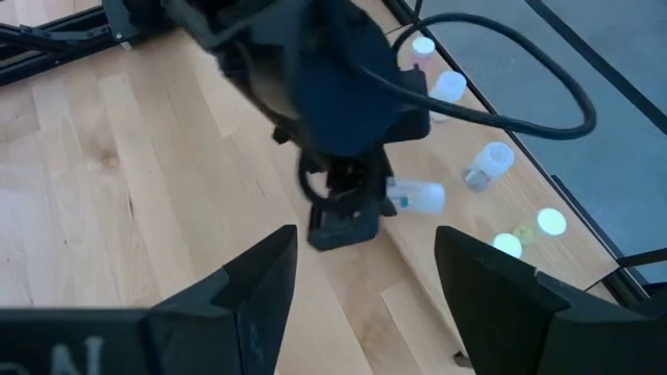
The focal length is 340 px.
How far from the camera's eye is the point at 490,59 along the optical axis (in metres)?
1.590

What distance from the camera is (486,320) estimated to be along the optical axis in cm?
7.7

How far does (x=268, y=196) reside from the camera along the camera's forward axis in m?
0.447

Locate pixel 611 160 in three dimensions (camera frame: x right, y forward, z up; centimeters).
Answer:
(116.9, 137.8, 9.6)

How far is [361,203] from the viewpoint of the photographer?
23.7 cm

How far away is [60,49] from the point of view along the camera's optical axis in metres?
0.522

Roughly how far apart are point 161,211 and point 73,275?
4.99 inches

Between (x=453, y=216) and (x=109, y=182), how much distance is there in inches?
17.89

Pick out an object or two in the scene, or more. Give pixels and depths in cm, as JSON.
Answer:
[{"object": "bottle", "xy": [417, 195], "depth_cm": 33.7}]

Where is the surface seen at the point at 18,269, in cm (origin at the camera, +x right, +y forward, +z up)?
(-39.3, 42.0, -10.8)

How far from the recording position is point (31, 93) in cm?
52.2

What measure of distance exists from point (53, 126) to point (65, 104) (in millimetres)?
40

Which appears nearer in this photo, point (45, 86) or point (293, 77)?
point (293, 77)

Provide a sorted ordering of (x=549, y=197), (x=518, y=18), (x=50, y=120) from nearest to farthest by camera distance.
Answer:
(x=549, y=197), (x=50, y=120), (x=518, y=18)

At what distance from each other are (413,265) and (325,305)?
11.4cm

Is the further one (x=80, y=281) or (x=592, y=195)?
(x=592, y=195)

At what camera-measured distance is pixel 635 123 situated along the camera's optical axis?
4.730 feet

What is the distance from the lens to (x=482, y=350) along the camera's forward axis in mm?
79
